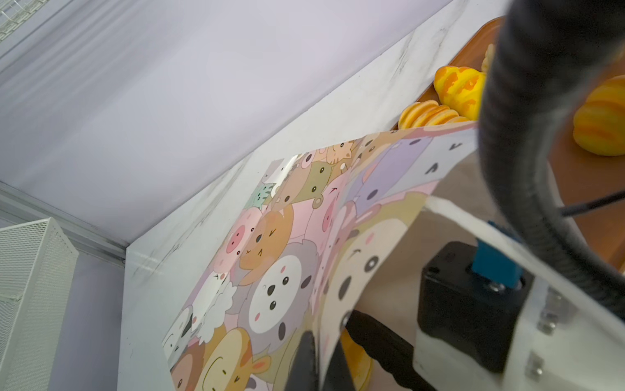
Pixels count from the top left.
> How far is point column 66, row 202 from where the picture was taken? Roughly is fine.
Roughly 20 inches.
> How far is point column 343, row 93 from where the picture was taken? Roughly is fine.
Roughly 20 inches.
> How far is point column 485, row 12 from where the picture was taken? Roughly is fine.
Roughly 18 inches.
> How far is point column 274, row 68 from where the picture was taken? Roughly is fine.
Roughly 19 inches.
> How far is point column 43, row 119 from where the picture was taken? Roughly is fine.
Roughly 16 inches.
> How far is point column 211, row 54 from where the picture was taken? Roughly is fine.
Roughly 18 inches.
